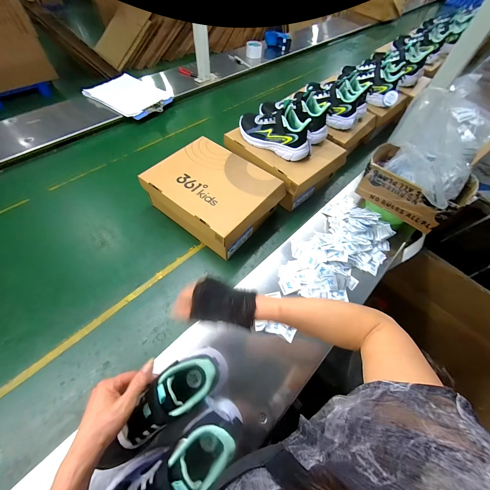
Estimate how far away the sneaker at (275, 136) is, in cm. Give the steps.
Edges: (239, 124), (310, 124)
Real span parallel to the image plane ≈ 20.2 cm
Apparent span = 310 − 239 = 71 px
Focal length ≈ 220 px
Distance = focal length × real span / apparent span = 220 × 20.2 / 71 = 62.6 cm
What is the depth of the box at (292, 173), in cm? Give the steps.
Edges: (233, 129), (302, 203)
Real span parallel to the image plane ≈ 32.8 cm
Apparent span = √((302 − 233)² + (203 − 129)²) = 101 px
Distance = focal length × real span / apparent span = 220 × 32.8 / 101 = 71.4 cm
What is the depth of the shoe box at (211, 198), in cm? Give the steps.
Edges: (165, 158), (258, 227)
Real span parallel to the image plane ≈ 32.4 cm
Apparent span = √((258 − 165)² + (227 − 158)²) = 116 px
Distance = focal length × real span / apparent span = 220 × 32.4 / 116 = 61.4 cm
